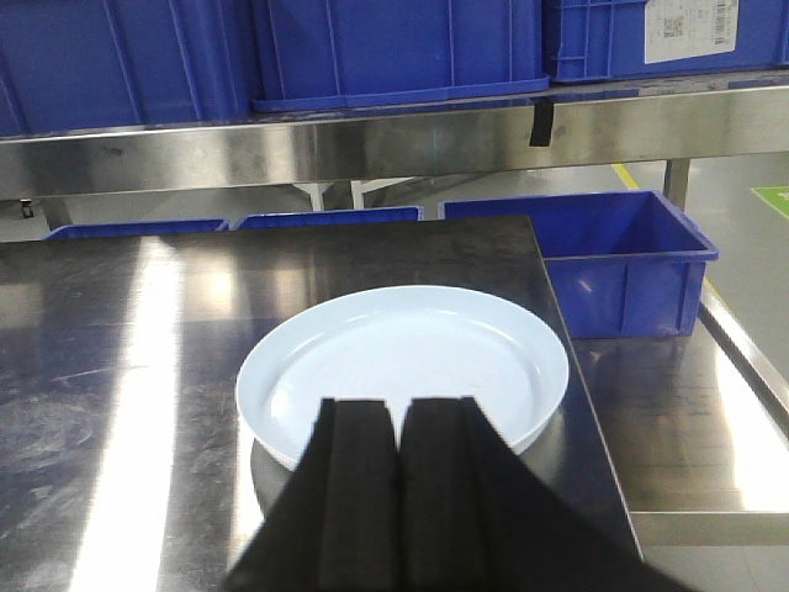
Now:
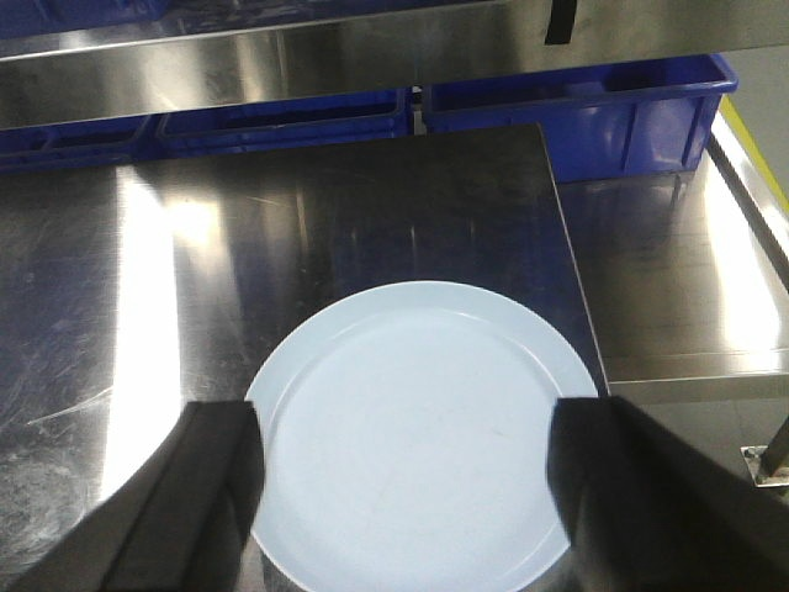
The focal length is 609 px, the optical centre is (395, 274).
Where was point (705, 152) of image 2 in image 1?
[698, 319]
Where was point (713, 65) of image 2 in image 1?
[692, 237]
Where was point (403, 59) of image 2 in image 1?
[415, 153]
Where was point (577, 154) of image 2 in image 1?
[577, 312]
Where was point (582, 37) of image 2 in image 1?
[559, 142]
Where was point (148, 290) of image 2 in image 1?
[178, 303]
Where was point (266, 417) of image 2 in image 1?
[268, 372]
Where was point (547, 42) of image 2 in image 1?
[531, 144]
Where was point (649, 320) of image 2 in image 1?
[653, 460]
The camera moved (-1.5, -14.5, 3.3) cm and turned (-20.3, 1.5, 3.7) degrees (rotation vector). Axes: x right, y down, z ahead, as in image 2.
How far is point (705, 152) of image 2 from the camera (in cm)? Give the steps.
Same point in image 1: (698, 319)
Lens distortion: small
With the camera's turn undone = (698, 319) rotated by (20.3, -1.5, -3.7) degrees = (686, 79)
Parallax in y = 79 - 152 = -73 px
Pixels from centre = 79 - 274 = -195 px
Depth = (focal length × move down - pixels from centre × move ahead) / parallax = (609 × (-14.5) - (-195) × 3.3) / (-73) = (-8830.5 - (-643.5)) / (-73) = -8187 / (-73) = 112.2 cm
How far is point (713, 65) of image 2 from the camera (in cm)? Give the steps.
Same point in image 1: (692, 237)
Lens distortion: small
With the camera's turn undone = (692, 237) rotated by (20.3, -1.5, -3.7) degrees = (689, -13)
Parallax in y = -13 - 65 = -78 px
Pixels from centre = -13 - 274 = -287 px
Depth = (focal length × move down - pixels from centre × move ahead) / parallax = (609 × (-14.5) - (-287) × 3.3) / (-78) = (-8830.5 - (-947.1)) / (-78) = -7883.4 / (-78) = 101.1 cm
